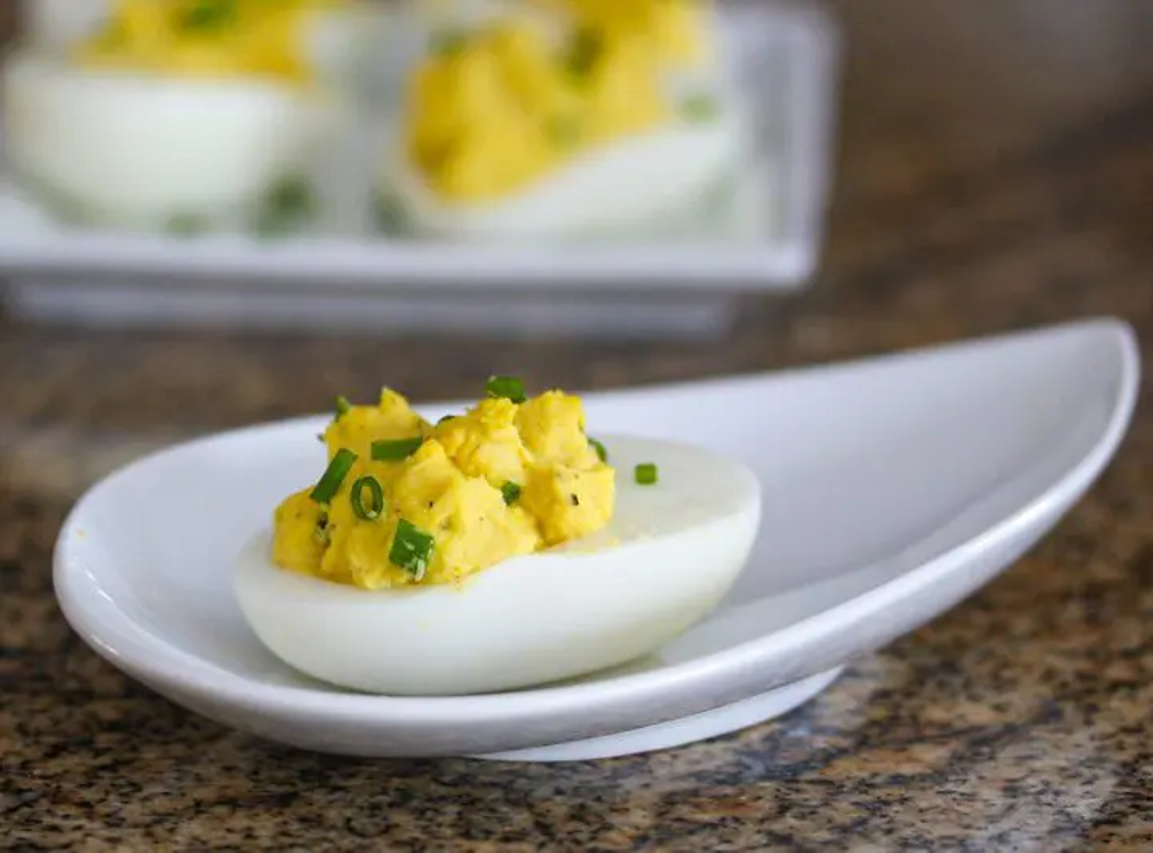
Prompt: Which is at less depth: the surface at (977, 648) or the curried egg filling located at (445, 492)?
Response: The curried egg filling located at (445, 492).

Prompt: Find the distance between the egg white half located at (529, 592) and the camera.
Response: 312 millimetres.

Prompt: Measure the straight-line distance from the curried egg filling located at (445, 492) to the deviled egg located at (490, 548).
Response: 8 millimetres.

